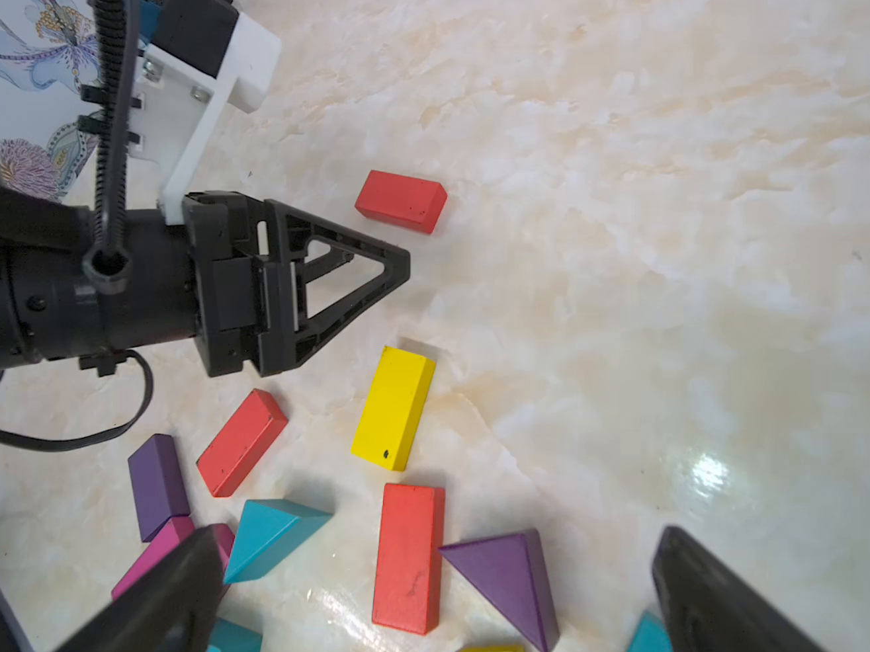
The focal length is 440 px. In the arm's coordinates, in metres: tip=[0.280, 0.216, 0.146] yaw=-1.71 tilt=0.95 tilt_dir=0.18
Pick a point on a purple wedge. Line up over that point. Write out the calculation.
Purple wedge: pixel (509, 578)
Going straight down, the gripper lands at: (552, 540)
Error right in the picture ~ -0.013 m
Error up in the picture ~ -0.013 m
Picture right, in the arm's axes = (cos(yaw), sin(yaw)) = (cos(-1.71), sin(-1.71)) = (-0.139, -0.990)
Picture up, in the arm's axes = (-sin(yaw), cos(yaw)) = (0.990, -0.139)
Move = error right * picture right + error up * picture up = -0.013 * (-0.139, -0.990) + (-0.013) * (0.990, -0.139) = (-0.011, 0.015) m
Target = tip + move = (0.280, 0.216) + (-0.011, 0.015) = (0.269, 0.231) m
Length of the move = sqrt((-0.011)**2 + 0.015**2) = 0.019 m
Lined up to begin with (within 0.02 m)? 0.019 < 0.02, so yes
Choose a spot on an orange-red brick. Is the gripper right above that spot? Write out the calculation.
Orange-red brick: pixel (411, 559)
Going straight down, the gripper lands at: (552, 540)
Error right in the picture ~ -0.065 m
Error up in the picture ~ -0.009 m
Picture right, in the arm's axes = (cos(yaw), sin(yaw)) = (cos(-1.71), sin(-1.71)) = (-0.139, -0.990)
Picture up, in the arm's axes = (-sin(yaw), cos(yaw)) = (0.990, -0.139)
Move = error right * picture right + error up * picture up = -0.065 * (-0.139, -0.990) + (-0.009) * (0.990, -0.139) = (0.000, 0.066) m
Target = tip + move = (0.280, 0.216) + (0.000, 0.066) = (0.280, 0.282) m
Length of the move = sqrt(0.000**2 + 0.066**2) = 0.066 m
Lined up (within 0.02 m)? 0.066 >= 0.02, so no
